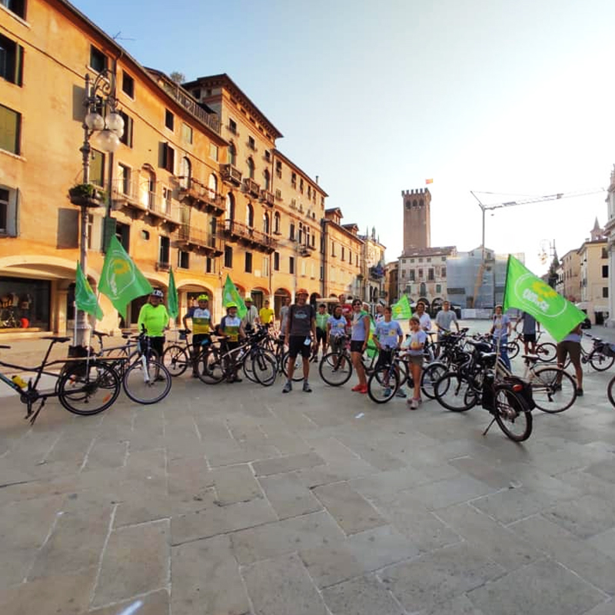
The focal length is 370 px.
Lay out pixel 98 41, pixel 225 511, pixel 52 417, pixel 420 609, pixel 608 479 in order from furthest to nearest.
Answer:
pixel 98 41 → pixel 52 417 → pixel 608 479 → pixel 225 511 → pixel 420 609

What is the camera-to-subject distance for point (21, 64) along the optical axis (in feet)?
46.5

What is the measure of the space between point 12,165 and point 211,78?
1614cm

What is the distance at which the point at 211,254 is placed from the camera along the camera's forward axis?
968 inches

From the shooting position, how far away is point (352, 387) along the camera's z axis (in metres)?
7.28

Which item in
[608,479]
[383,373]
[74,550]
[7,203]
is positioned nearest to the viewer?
[74,550]

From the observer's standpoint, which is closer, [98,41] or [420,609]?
[420,609]

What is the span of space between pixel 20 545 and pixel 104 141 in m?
8.38

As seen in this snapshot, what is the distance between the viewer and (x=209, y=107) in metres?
25.9

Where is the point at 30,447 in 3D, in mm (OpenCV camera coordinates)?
(-3005, 1521, 3975)

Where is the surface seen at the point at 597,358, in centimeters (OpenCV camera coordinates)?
(786, 138, 992)

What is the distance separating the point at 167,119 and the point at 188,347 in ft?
60.9

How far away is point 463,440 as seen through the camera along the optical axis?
439cm

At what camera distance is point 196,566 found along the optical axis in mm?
2219

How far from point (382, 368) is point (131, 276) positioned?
460 cm

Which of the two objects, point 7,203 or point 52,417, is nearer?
point 52,417

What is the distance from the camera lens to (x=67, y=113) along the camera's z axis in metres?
15.7

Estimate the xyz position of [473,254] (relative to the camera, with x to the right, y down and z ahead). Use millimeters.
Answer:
(28152, -8949, 62281)

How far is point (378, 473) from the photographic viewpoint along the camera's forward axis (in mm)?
3506

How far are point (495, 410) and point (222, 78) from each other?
28.0 meters

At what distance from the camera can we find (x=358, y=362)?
22.0 feet

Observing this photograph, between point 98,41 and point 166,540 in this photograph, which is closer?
point 166,540

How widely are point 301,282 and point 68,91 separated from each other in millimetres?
24794
